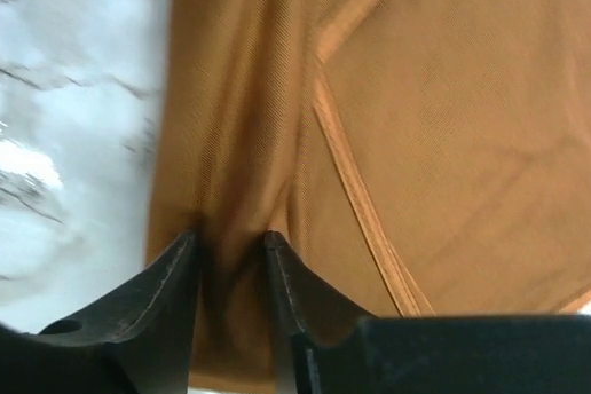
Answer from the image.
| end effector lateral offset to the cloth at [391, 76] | right 5.8 cm |
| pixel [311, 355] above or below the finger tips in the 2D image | below |
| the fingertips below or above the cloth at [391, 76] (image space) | below |
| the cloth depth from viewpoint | 16.6 cm |
